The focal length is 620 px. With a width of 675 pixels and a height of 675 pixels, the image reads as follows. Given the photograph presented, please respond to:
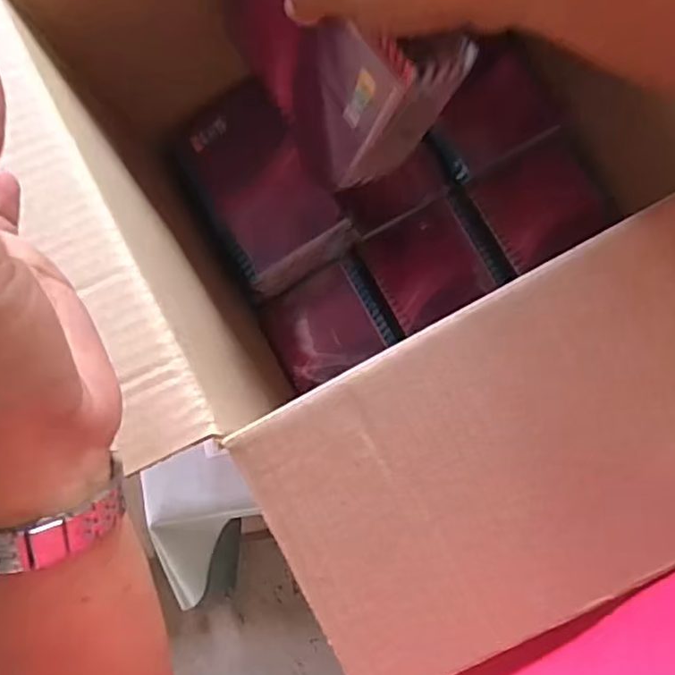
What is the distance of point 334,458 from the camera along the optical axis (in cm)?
27.5

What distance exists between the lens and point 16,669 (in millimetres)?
202

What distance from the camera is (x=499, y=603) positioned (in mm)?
259

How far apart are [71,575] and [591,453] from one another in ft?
0.692

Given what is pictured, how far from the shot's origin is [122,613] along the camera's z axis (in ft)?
0.732

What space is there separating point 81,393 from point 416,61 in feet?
0.786

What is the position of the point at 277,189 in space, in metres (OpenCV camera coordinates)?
(-0.045, -0.109, 0.505)

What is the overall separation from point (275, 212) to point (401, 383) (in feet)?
0.883

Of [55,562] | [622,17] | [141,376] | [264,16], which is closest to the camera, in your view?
[55,562]

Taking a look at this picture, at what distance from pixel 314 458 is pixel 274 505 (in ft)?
0.095

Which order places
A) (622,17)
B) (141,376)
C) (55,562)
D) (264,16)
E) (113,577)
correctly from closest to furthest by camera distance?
(55,562), (113,577), (622,17), (141,376), (264,16)

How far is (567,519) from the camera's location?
26.1 cm

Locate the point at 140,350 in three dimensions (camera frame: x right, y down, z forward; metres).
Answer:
(-0.090, 0.008, 0.293)

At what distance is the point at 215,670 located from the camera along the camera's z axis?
1.268 metres

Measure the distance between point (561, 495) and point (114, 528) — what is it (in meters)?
0.184

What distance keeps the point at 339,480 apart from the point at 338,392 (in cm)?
4.0

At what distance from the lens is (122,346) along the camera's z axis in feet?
0.961

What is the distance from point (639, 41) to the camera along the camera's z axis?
0.245 m

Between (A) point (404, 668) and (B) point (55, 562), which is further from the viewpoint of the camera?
(A) point (404, 668)

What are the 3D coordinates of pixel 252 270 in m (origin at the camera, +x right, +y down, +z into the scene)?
(-0.065, -0.047, 0.498)

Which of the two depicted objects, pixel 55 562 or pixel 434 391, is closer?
pixel 55 562

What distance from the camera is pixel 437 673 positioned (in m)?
0.258

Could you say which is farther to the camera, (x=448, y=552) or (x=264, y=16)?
(x=264, y=16)
